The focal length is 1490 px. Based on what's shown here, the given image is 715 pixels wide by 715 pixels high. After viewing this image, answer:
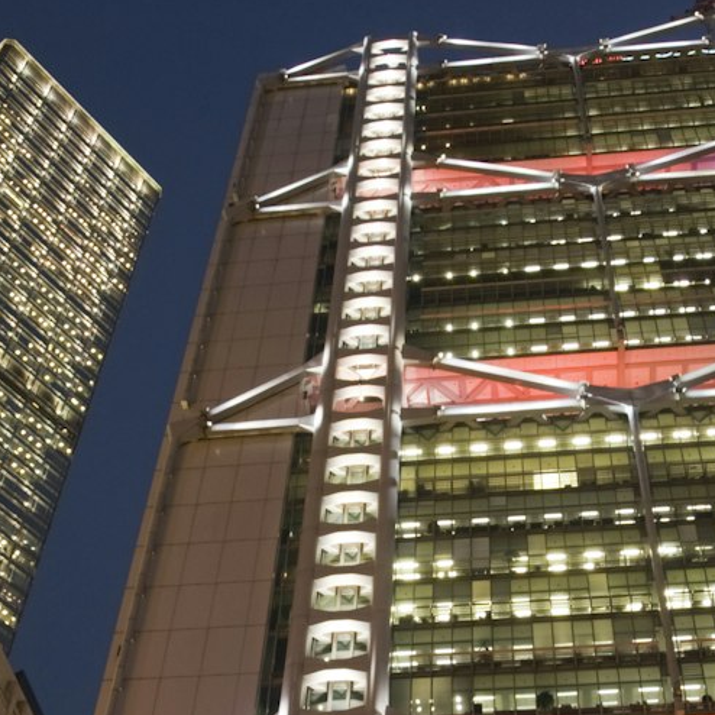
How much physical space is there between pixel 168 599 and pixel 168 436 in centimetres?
1263

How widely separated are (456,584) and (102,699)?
16.7 meters

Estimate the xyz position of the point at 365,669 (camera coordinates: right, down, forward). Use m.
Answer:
(0.31, 12.61, 59.23)

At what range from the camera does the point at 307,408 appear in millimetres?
77390

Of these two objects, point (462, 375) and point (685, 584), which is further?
point (462, 375)

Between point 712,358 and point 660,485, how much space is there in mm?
11451

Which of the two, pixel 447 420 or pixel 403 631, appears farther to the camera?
pixel 447 420

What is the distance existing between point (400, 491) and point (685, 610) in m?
16.1

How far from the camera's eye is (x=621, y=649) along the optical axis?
61.5 m

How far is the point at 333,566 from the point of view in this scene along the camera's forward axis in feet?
215

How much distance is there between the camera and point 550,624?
6424 centimetres

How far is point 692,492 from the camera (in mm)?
70293

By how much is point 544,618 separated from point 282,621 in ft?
37.9

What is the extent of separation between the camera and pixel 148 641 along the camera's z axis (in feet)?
212

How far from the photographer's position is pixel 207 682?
6213cm

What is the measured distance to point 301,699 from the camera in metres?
58.6

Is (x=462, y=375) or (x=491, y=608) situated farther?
(x=462, y=375)

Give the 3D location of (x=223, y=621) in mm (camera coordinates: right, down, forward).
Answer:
(-5919, 11642, 64864)

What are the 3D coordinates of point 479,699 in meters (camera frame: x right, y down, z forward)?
(5.15, 14.41, 61.44)

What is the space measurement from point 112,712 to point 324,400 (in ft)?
68.7

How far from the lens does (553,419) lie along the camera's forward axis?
76.9m
